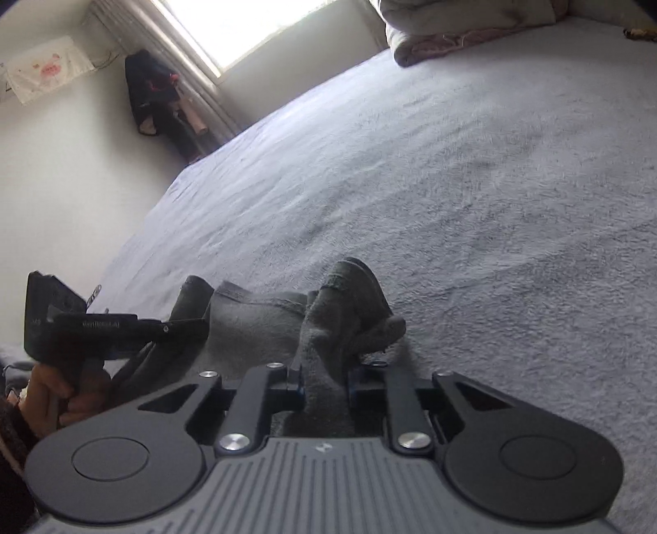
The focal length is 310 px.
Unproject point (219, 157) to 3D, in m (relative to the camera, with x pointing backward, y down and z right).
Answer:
(-1.270, -0.557, -0.479)

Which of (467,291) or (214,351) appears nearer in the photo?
(467,291)

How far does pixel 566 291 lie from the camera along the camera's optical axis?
110 mm

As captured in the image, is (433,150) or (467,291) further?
(433,150)

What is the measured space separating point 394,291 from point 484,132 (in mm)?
189

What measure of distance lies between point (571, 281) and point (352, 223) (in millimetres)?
179

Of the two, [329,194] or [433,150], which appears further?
[329,194]

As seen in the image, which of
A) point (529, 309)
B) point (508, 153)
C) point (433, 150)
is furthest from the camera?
point (433, 150)

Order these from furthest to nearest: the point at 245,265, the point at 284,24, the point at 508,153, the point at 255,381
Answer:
the point at 284,24, the point at 245,265, the point at 508,153, the point at 255,381

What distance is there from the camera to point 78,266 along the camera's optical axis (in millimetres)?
1505

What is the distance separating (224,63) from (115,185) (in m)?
1.417

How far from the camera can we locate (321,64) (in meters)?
1.981

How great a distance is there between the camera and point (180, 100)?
2039mm

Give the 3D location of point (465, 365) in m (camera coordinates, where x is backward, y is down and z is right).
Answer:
(-0.122, 0.039, 0.063)

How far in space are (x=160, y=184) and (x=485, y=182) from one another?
8.578 ft

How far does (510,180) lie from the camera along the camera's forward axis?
0.178m

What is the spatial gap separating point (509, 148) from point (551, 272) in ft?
0.442

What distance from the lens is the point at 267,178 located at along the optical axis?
514 mm

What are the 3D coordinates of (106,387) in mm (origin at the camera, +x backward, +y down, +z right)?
(-225, 105, -209)

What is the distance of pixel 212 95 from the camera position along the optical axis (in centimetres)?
212.8

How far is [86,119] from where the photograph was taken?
5.242ft

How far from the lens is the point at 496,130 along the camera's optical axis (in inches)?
8.86

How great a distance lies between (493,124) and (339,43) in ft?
7.576
